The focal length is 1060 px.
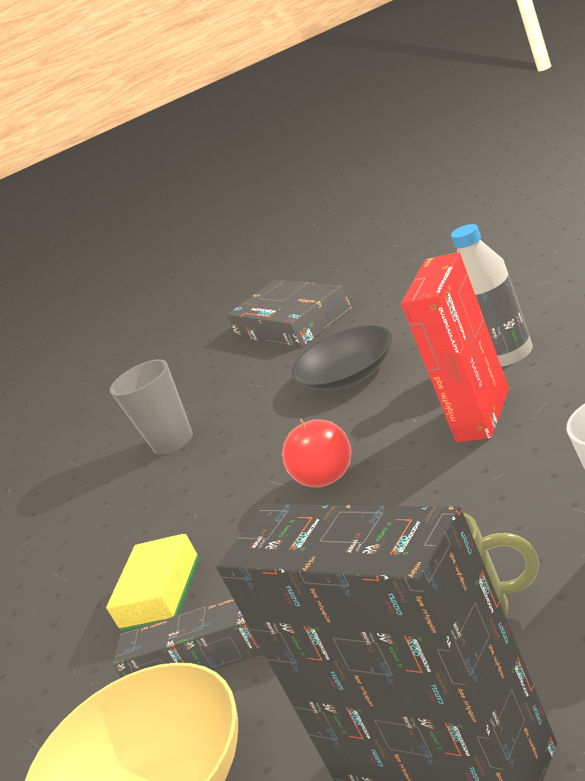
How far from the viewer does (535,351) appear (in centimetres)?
120.0

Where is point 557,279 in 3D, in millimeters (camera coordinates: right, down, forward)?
(331, -139, 1329)

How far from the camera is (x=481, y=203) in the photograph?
5.432 ft

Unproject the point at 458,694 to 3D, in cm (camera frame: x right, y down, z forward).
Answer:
(10.0, 18.4, 64.3)

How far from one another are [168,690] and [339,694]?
23.6 cm

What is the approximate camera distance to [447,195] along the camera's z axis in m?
1.747

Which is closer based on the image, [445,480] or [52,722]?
[52,722]

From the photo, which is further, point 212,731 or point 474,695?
point 212,731

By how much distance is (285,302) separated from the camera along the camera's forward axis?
4.979ft

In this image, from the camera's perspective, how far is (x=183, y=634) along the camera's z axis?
0.940 m

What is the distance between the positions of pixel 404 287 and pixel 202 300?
0.426 m

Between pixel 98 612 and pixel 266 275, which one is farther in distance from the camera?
pixel 266 275

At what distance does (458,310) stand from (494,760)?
0.499 m

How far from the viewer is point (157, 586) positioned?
1030 mm

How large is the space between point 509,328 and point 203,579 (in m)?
0.433

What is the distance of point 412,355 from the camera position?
1.310m

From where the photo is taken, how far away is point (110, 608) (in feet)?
3.391
